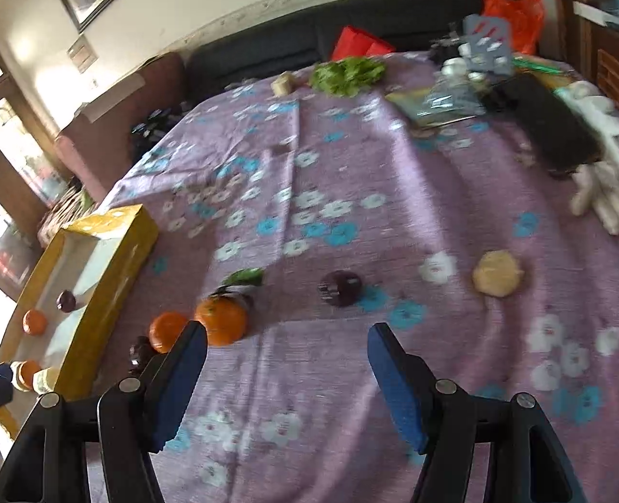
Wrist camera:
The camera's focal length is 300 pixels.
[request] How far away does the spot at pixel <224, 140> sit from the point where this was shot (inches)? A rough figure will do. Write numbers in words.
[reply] eighteen inches
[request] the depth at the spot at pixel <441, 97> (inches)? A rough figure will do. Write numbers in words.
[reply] eleven inches
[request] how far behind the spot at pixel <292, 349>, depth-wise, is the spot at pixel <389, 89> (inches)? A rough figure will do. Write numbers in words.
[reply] eight inches
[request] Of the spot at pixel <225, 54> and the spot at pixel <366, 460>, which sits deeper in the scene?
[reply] the spot at pixel <225, 54>
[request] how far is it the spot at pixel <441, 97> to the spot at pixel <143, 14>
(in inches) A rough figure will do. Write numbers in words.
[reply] eighty-one inches
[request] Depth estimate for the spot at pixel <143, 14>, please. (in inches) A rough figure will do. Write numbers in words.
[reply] forty-eight inches
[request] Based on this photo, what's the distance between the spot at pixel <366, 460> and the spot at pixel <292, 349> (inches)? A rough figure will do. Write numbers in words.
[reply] three inches
